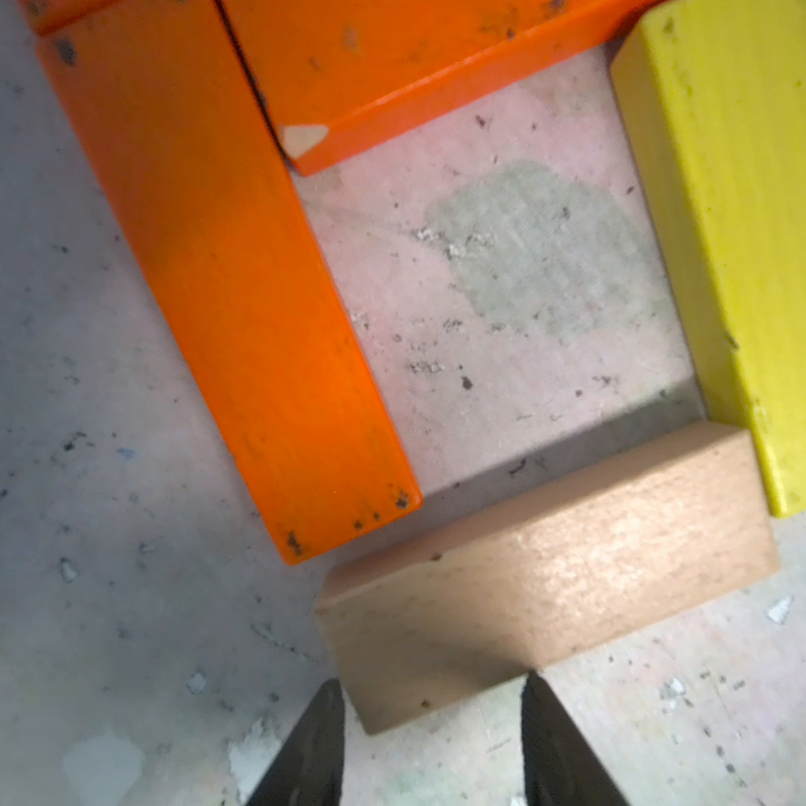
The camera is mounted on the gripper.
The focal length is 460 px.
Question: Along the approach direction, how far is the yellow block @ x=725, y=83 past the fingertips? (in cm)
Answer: 3.1 centimetres

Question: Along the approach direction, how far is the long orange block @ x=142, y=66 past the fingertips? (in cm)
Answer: 2.5 centimetres

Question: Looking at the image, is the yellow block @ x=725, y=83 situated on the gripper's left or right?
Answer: right

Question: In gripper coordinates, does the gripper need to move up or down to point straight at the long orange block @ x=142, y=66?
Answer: up

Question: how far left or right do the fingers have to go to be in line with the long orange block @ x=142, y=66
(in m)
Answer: left by 0.045 metres

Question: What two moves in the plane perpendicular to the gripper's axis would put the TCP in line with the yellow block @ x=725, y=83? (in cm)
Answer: right by 5.0 centimetres, then up by 10.2 centimetres

